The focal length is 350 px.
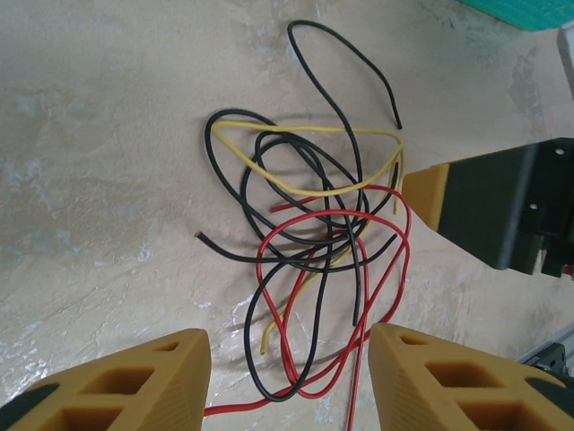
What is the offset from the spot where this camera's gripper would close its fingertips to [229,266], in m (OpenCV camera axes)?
(-0.033, -0.003, 0.114)

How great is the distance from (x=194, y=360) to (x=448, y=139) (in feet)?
1.113

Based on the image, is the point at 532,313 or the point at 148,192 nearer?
the point at 148,192

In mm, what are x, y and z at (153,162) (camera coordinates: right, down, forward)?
(-69, -27, 185)

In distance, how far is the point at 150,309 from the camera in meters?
0.182

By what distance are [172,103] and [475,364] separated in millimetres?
181

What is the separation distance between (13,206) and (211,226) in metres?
0.093

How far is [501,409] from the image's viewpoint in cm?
5.8

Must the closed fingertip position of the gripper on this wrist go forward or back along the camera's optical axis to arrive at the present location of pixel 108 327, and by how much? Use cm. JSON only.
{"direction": "forward", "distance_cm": 7.7}

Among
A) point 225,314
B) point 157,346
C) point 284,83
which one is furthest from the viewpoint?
point 284,83

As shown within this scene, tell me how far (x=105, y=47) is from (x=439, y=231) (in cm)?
19.4

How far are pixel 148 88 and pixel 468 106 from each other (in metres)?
0.329

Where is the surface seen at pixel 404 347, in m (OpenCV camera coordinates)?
(0.026, 0.029, 0.076)

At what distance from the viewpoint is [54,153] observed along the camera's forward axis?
0.524 feet

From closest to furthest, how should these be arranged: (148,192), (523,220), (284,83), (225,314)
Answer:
(523,220) → (148,192) → (225,314) → (284,83)

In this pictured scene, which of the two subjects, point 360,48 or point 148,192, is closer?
point 148,192

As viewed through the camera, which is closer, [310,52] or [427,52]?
[310,52]

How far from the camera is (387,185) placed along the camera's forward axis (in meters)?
0.288

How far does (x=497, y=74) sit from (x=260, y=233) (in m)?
0.372

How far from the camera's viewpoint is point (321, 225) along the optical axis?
0.813 feet

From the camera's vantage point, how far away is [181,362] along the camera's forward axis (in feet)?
0.238

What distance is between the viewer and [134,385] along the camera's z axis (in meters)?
0.073

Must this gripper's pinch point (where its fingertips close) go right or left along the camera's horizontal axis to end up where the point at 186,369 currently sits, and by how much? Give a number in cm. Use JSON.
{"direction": "left", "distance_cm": 2.2}

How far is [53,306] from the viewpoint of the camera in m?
0.158

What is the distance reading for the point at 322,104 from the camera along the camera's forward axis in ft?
0.829

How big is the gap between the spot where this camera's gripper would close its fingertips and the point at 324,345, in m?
0.167

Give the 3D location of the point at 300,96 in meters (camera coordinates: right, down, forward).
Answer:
(0.012, -0.081, 0.241)
